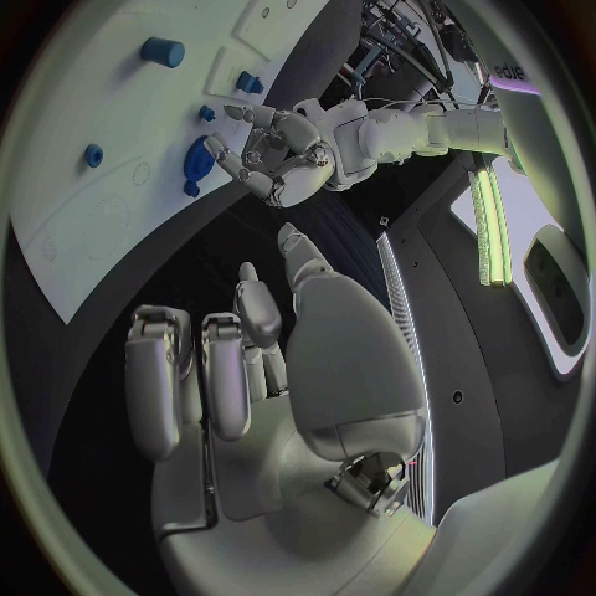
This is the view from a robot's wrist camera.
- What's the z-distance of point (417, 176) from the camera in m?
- 2.14 m
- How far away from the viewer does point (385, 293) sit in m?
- 2.09 m
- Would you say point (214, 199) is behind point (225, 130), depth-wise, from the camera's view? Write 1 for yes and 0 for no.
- 1
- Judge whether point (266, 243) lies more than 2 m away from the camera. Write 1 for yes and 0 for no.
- 0
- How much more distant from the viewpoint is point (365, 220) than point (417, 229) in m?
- 0.62 m
